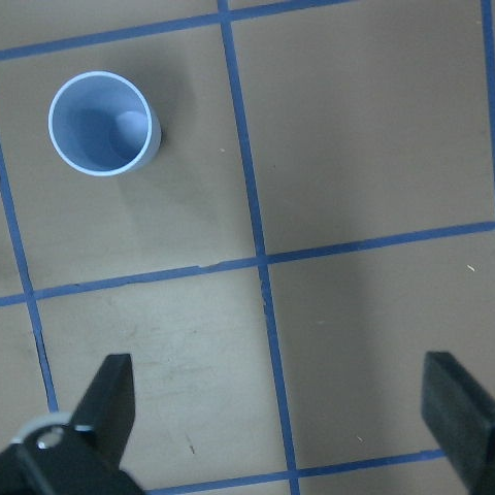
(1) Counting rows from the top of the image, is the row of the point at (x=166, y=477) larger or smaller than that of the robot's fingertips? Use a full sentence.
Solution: The row number is larger for the point at (x=166, y=477).
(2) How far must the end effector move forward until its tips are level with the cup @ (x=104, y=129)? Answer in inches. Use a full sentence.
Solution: The forward distance from the fingertips along the gripper's pointing direction to the cup @ (x=104, y=129) is 12.5in.
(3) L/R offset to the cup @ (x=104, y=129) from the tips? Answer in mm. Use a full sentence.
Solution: The lateral move that lines the hand up with the cup @ (x=104, y=129) is 149mm to the left.
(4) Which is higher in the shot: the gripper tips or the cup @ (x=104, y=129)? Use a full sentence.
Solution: The cup @ (x=104, y=129) is higher in the shot.
